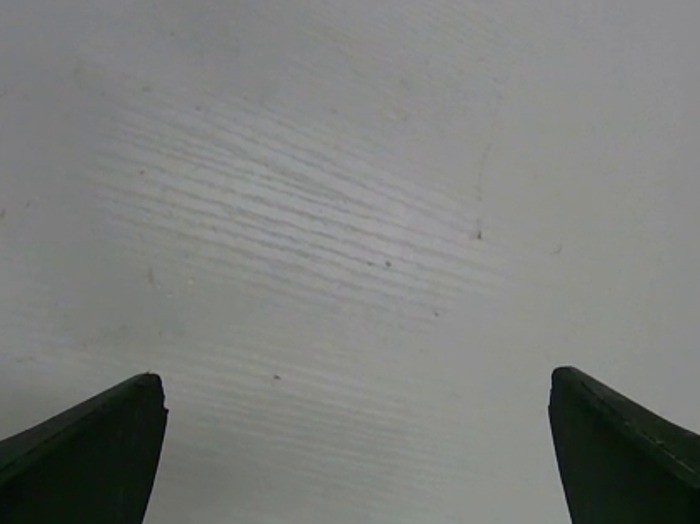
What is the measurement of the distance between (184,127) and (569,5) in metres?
0.173

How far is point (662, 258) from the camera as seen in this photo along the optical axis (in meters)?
0.295

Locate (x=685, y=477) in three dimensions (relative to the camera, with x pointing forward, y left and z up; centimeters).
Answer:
(8.2, -4.3, -2.8)

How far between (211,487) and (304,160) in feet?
0.404

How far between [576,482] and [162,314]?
0.510 feet

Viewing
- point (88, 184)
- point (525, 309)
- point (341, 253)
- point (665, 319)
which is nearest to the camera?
point (88, 184)

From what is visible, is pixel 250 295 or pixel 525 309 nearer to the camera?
pixel 250 295

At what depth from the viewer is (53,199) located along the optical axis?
227 millimetres

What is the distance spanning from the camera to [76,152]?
0.230 meters

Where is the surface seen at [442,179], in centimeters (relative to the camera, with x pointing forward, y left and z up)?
(26.7, -3.7, 3.3)

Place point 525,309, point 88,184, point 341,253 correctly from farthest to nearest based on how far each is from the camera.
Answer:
1. point 525,309
2. point 341,253
3. point 88,184

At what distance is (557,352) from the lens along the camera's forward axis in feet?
0.907

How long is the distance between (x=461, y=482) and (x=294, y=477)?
68mm

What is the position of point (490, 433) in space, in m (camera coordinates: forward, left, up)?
(0.265, -0.057, -0.070)

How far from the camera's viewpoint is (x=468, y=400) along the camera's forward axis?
0.865 ft

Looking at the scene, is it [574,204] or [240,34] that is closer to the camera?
[240,34]

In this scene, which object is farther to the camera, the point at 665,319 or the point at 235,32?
the point at 665,319

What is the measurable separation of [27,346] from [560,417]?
0.565 ft

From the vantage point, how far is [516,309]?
0.272 m

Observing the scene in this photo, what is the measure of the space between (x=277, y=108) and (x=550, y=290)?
13.3cm

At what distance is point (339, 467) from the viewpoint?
247 mm

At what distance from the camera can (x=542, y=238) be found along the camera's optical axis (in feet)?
0.912

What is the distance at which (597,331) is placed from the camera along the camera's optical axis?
0.929 feet
